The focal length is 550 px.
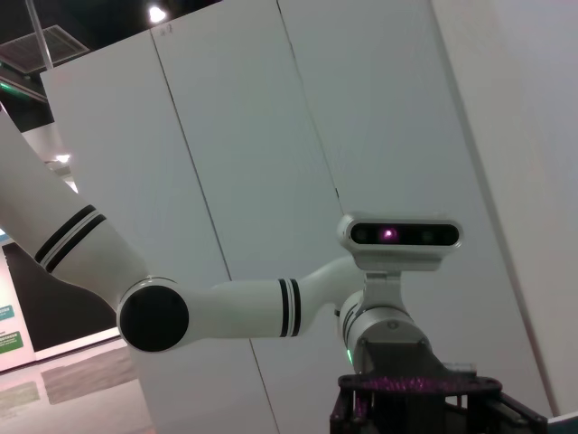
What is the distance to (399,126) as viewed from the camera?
1.310 meters

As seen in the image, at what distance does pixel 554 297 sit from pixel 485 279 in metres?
0.199

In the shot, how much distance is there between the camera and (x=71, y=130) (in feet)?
4.785

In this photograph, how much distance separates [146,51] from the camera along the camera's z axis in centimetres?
142.8

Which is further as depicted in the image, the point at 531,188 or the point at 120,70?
the point at 120,70

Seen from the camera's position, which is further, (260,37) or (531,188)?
(260,37)

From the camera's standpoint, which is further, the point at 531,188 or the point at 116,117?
the point at 116,117

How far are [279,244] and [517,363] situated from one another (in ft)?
1.976

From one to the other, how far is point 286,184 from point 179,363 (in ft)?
1.845

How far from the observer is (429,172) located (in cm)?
128.1

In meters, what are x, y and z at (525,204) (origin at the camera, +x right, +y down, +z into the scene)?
(0.440, -0.027, 1.055)

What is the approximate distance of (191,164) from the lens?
1400mm

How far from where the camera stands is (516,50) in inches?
36.45

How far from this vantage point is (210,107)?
1.400 m

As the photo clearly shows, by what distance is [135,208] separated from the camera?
55.89 inches

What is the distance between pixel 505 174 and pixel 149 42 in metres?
0.935

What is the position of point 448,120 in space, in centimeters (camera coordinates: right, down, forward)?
(35.7, -22.8, 128.0)

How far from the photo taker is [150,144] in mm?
1418

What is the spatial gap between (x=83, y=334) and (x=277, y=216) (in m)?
3.207

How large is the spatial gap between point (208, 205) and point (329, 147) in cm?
34.1

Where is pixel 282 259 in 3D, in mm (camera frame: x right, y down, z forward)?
(-32, 100, 1355)
